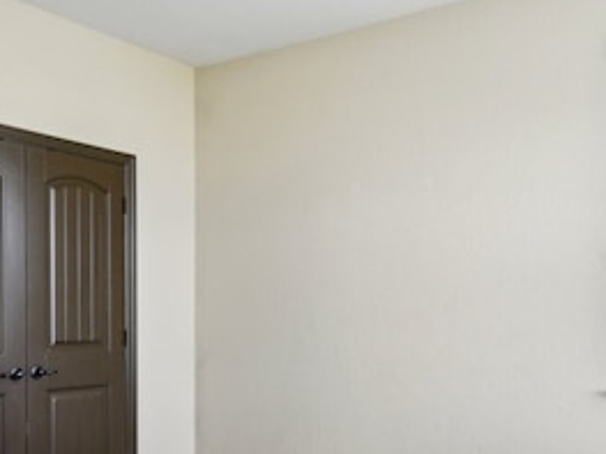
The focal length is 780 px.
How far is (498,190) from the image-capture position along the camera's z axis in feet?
11.7

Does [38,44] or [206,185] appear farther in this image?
[206,185]

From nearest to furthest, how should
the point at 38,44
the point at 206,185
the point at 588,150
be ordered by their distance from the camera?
the point at 588,150, the point at 38,44, the point at 206,185

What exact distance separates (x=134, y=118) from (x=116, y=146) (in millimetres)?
221

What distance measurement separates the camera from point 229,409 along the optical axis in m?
4.47

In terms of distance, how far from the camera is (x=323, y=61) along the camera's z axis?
4.27 metres

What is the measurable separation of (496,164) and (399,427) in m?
1.36

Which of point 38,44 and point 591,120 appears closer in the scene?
point 591,120

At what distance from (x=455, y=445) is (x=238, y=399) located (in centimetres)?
139

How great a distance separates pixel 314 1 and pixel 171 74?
1.22 meters

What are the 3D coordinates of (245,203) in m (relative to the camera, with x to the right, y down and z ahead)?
(-0.32, -0.12, 4.52)

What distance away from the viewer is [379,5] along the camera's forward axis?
3.85 m

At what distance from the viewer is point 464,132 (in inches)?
146

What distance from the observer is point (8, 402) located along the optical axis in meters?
3.67

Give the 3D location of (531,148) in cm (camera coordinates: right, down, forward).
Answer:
(102, -34, 348)

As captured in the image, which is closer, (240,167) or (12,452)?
(12,452)

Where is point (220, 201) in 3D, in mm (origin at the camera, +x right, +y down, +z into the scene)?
(-478, -135, 4651)

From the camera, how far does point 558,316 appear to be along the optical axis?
3323 millimetres

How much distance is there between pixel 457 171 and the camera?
3703mm

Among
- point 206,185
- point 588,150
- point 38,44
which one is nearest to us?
point 588,150

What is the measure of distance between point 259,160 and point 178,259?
755 millimetres

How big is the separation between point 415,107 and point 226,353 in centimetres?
177

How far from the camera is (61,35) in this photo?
412 cm
